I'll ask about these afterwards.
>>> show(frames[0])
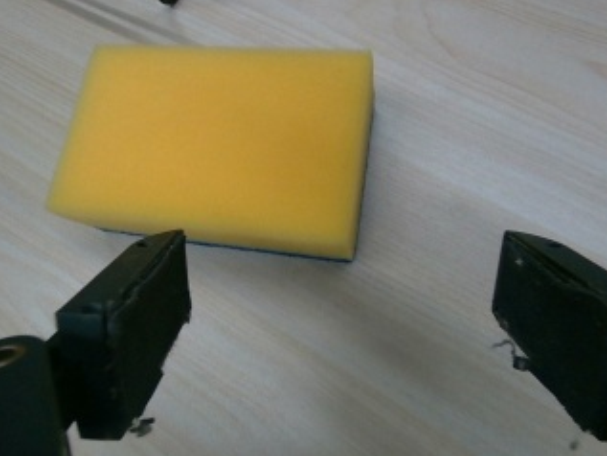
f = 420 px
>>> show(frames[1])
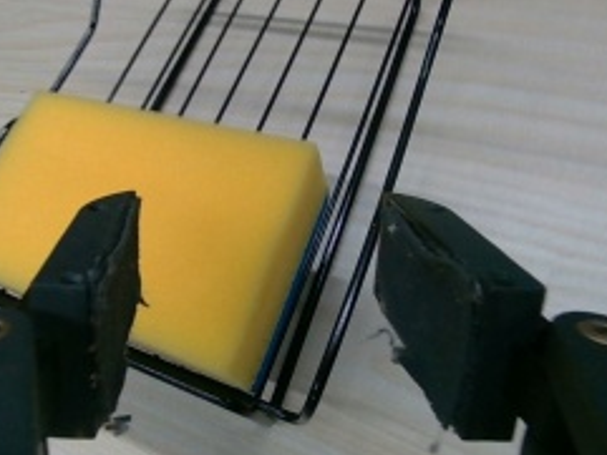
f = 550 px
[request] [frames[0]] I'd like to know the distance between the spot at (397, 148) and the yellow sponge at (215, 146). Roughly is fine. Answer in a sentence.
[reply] Measured point to point, the spot at (397, 148) and the yellow sponge at (215, 146) are 7 cm apart.
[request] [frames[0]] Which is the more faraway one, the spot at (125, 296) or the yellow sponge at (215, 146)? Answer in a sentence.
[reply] Of the spot at (125, 296) and the yellow sponge at (215, 146), the more remote from the camera is the yellow sponge at (215, 146).
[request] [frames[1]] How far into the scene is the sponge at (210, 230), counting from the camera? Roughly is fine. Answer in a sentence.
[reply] Judging by eye, the sponge at (210, 230) is 16 cm from the camera.
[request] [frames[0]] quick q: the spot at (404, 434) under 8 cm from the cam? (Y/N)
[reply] N
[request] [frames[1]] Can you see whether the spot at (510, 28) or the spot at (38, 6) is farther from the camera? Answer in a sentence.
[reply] Of the spot at (510, 28) and the spot at (38, 6), the more distant from the viewpoint is the spot at (38, 6).
